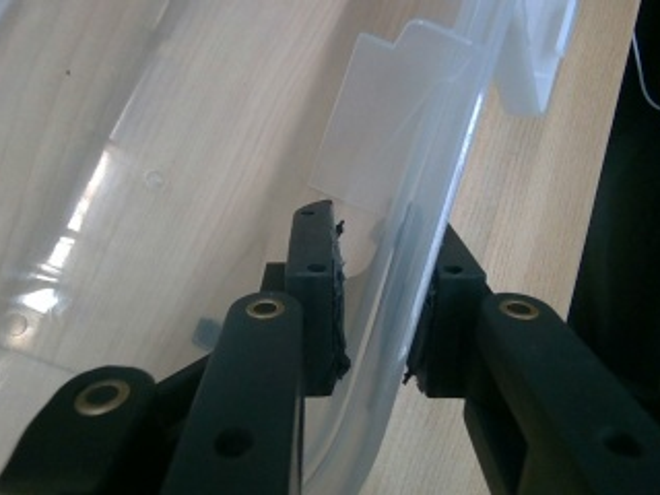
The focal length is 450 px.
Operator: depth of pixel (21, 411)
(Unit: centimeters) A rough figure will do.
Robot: 15
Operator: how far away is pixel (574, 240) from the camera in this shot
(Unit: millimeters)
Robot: 187
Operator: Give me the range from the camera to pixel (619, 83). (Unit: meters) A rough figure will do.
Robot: 0.21
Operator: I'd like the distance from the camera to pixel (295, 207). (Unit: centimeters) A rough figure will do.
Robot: 17
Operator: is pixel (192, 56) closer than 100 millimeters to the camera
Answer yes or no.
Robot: No
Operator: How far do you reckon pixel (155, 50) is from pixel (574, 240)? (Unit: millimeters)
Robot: 187
